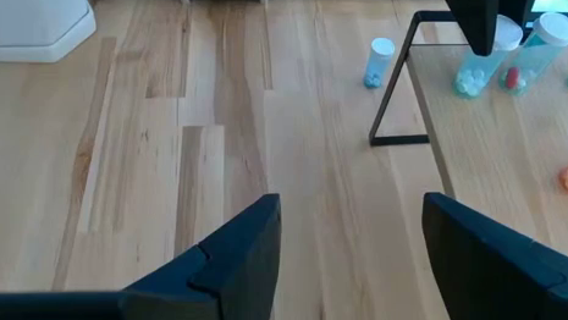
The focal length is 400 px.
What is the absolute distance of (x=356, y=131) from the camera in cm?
44.8

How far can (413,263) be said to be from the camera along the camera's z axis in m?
0.38

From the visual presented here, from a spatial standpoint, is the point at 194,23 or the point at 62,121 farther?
the point at 194,23

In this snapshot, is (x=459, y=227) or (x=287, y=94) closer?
(x=459, y=227)

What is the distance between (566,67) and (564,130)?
0.225 ft

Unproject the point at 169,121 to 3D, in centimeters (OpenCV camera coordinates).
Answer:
(-12.4, -4.3, 44.4)

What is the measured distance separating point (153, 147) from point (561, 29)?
0.38m

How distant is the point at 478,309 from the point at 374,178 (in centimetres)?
34.9

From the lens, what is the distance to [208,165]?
420 millimetres

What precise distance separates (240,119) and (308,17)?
0.628ft

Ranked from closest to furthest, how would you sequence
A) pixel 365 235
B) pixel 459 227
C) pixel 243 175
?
pixel 459 227, pixel 365 235, pixel 243 175

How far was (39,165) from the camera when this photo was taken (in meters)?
0.41

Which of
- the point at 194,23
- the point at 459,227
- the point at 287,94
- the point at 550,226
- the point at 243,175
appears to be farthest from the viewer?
the point at 194,23

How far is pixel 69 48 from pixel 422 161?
1.416 feet

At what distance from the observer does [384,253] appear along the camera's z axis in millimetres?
381

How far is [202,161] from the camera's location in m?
0.42

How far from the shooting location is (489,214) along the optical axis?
0.796 ft

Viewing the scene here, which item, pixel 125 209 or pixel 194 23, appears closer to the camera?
pixel 125 209

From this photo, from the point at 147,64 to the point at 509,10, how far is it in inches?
15.41

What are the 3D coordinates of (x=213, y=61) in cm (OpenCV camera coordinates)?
(-8.6, -12.1, 48.9)

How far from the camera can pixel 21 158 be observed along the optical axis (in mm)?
416

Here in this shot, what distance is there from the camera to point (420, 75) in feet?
0.98

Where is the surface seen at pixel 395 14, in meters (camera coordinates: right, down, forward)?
(0.160, -0.210, 0.548)
